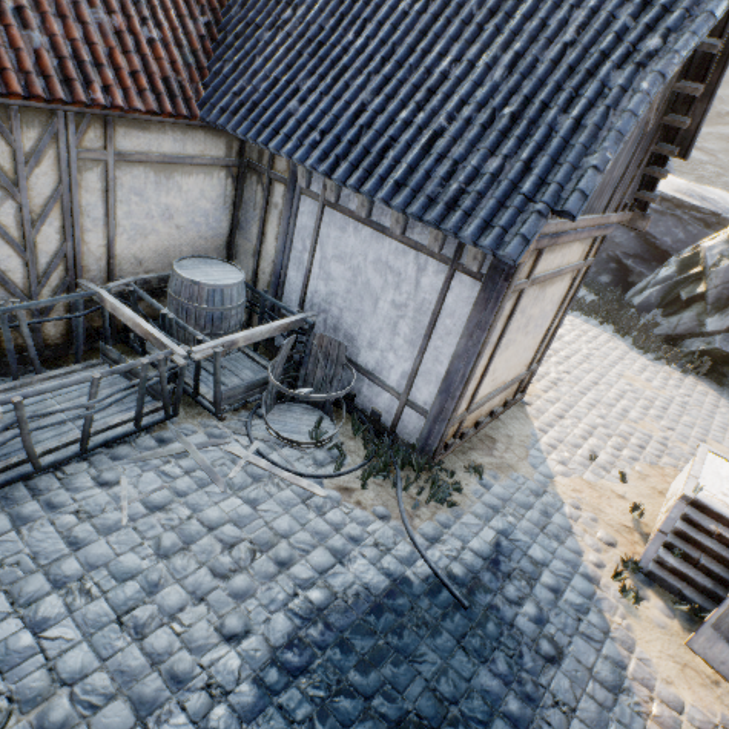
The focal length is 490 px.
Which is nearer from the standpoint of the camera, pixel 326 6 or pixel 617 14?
pixel 617 14

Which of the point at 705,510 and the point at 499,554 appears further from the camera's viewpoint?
the point at 705,510

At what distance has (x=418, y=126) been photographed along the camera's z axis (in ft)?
15.4

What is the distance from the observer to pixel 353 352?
21.4 feet

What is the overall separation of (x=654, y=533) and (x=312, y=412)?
4.37 m

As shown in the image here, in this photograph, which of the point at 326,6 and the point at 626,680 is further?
the point at 326,6

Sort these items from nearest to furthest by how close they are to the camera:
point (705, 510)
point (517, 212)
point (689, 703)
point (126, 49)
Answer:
point (517, 212) < point (689, 703) < point (126, 49) < point (705, 510)

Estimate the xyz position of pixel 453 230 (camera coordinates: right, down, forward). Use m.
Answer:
(0.74, -1.11, 4.18)

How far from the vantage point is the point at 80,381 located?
4.35 meters

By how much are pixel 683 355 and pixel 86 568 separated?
1281cm

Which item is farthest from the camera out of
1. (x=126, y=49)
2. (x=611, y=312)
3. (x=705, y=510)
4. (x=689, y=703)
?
(x=611, y=312)

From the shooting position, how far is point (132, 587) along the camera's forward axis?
3.92 metres

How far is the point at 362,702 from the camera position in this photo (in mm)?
3637

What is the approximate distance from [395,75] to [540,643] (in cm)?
569

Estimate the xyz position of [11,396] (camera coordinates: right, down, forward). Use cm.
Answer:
(-288, 27, 393)

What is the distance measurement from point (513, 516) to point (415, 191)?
386 cm

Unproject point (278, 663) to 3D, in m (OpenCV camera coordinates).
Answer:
(-0.67, 2.33, 3.71)

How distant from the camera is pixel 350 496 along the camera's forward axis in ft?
17.8

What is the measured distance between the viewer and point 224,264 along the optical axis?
683cm

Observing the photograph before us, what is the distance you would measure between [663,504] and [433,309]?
4360 millimetres

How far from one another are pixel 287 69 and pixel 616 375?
8392mm

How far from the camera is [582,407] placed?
28.4ft

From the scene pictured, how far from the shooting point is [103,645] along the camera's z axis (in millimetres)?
3500
